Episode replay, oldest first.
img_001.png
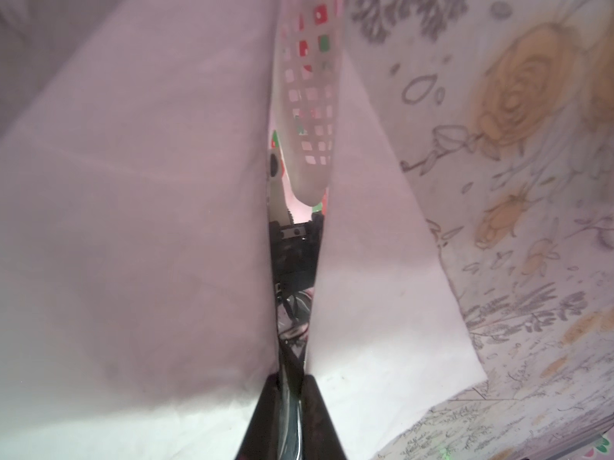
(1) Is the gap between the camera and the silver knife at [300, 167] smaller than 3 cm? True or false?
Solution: False.
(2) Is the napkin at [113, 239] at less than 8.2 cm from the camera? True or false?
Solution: True.
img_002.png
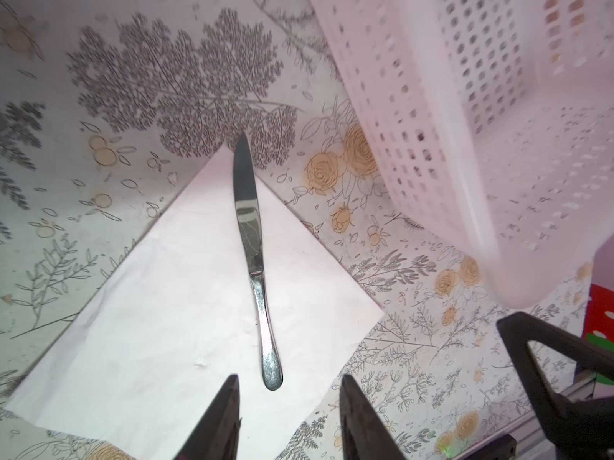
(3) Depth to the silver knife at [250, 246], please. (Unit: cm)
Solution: 18.5 cm.
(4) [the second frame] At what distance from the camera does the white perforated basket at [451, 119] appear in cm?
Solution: 10.3 cm.
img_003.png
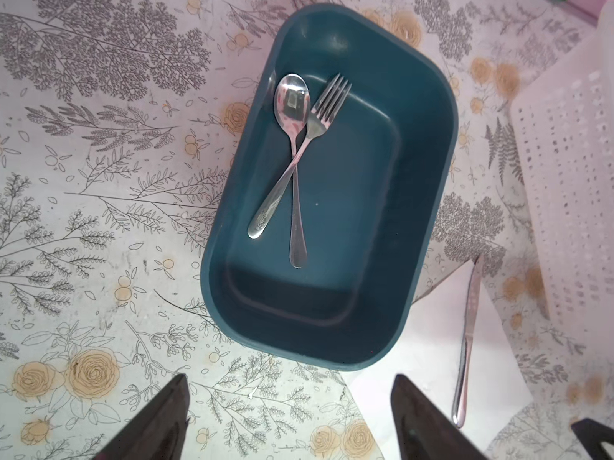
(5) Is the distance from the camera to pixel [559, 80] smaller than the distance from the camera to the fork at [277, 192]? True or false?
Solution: False.
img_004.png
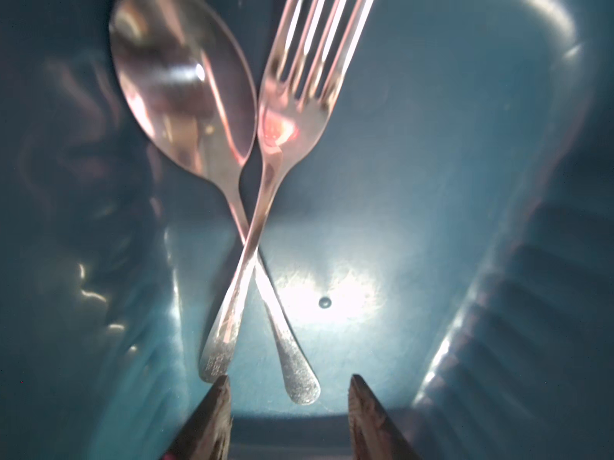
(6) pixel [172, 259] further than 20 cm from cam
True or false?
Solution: False.
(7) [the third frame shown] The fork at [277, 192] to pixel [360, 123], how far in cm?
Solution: 11.2 cm.
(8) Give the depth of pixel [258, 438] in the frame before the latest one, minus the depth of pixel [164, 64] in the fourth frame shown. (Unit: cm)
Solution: 16.7 cm.
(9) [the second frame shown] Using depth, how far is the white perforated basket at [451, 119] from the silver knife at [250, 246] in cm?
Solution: 13.6 cm.
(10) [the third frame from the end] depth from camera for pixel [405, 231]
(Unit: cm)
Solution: 24.4 cm.
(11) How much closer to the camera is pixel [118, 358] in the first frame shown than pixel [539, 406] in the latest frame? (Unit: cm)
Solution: 3.0 cm.
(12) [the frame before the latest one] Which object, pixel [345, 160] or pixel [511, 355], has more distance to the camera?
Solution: Pixel [511, 355].
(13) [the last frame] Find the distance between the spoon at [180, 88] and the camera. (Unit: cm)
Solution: 7.3 cm.
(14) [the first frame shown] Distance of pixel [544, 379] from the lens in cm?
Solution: 19.9 cm.
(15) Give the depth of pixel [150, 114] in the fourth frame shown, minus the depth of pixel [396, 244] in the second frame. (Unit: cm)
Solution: -16.8 cm.
